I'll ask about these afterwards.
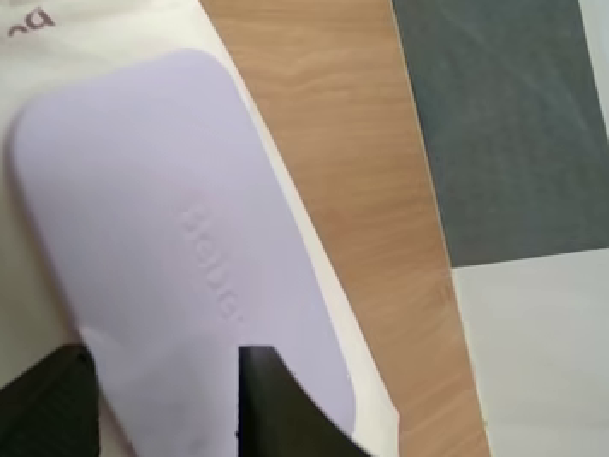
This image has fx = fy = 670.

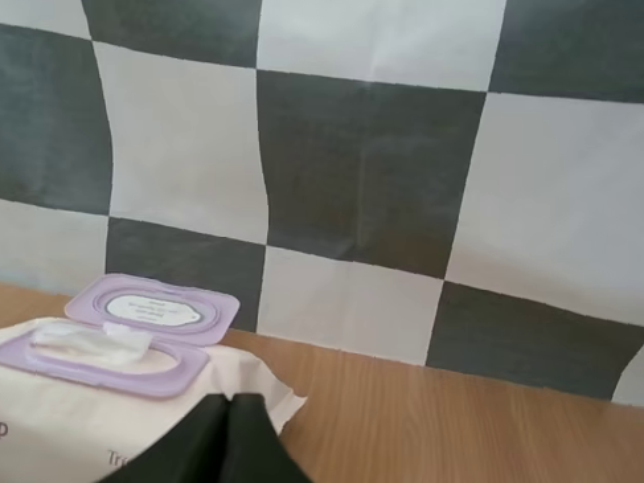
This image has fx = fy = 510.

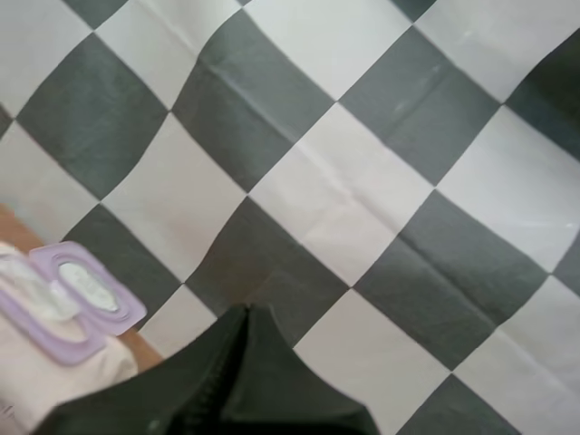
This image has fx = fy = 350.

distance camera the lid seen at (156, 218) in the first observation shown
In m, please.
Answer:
Approximately 0.143 m
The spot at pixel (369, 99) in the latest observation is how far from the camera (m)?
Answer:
Approximately 0.422 m
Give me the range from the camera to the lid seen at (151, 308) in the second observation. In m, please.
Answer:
Approximately 0.352 m
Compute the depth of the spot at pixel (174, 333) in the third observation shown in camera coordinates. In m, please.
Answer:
Approximately 0.451 m
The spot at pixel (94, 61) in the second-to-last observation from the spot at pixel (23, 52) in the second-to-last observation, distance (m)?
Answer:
Approximately 0.072 m
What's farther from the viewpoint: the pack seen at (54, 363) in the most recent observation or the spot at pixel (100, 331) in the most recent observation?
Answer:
The spot at pixel (100, 331) in the most recent observation
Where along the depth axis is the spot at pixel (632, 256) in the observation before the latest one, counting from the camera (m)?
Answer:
Approximately 0.380 m
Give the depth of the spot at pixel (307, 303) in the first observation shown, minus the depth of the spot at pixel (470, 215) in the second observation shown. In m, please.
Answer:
-0.216 m
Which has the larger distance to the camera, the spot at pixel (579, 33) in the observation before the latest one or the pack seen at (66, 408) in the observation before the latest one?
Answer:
The spot at pixel (579, 33) in the observation before the latest one
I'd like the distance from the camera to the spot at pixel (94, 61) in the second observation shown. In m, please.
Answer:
Approximately 0.423 m
